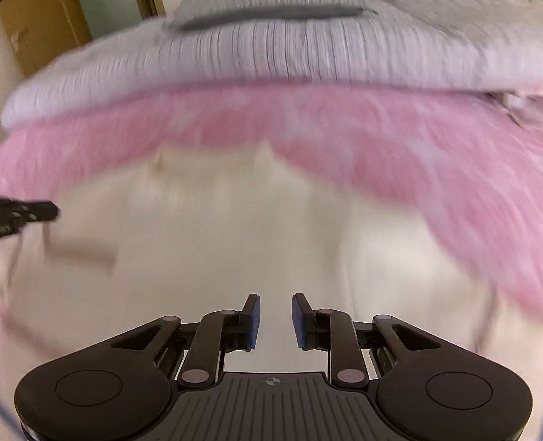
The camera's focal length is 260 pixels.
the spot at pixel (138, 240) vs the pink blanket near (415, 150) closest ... The spot at pixel (138, 240).
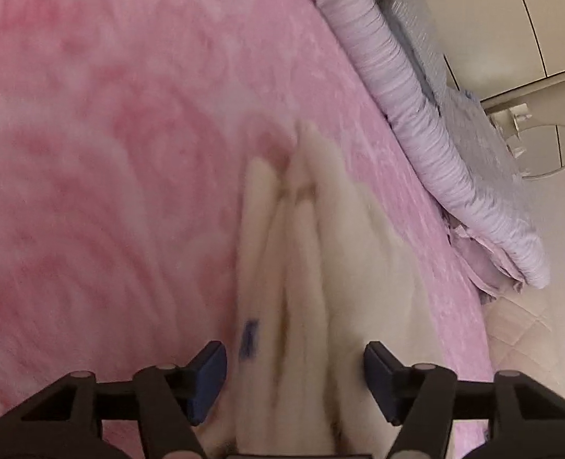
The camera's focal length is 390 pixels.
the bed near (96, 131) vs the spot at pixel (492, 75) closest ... The bed near (96, 131).
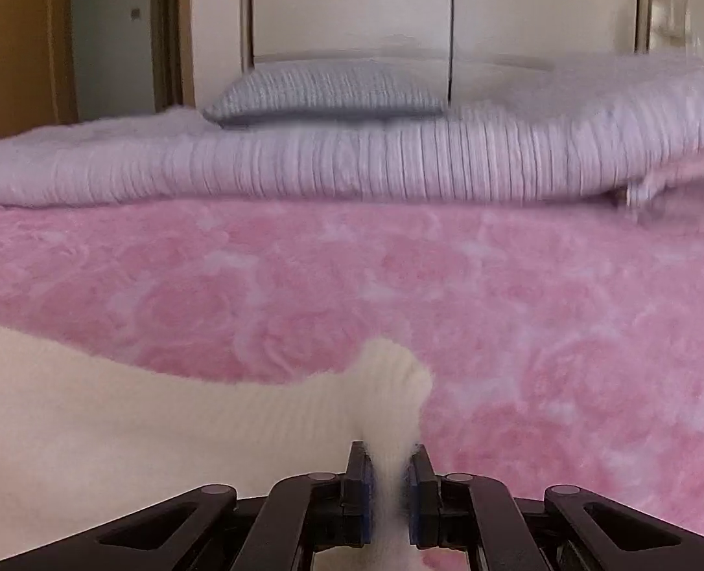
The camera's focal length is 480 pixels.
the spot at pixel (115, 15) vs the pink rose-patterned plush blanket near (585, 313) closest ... The pink rose-patterned plush blanket near (585, 313).
